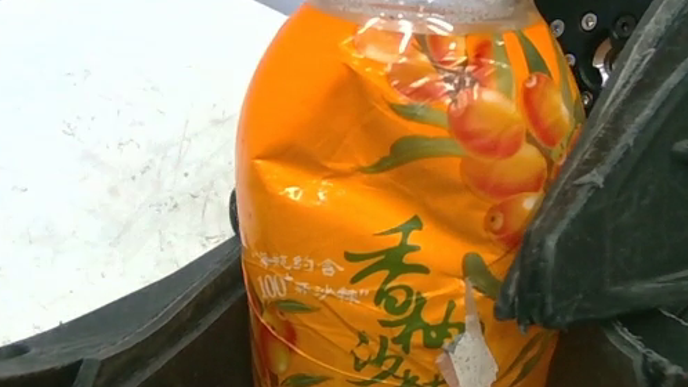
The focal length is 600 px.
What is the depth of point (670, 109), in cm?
9.1
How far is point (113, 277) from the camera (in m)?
0.468
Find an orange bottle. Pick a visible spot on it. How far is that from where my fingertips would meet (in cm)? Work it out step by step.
Where the fingertips would meet: pixel (397, 244), depth ≈ 14.9 cm
Orange bottle: pixel (411, 120), depth ≈ 8.0 cm
Forward = object depth − fingertip depth = 8.0 − 14.9 = -6.9 cm
Right of the fingertips ≈ 0.4 cm
Down from the fingertips ≈ -2.4 cm
Straight-line distance = √(forward² + right² + down²) = √((-6.9)² + 0.4² + (-2.4)²) = 7.3 cm
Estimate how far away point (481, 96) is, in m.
0.082
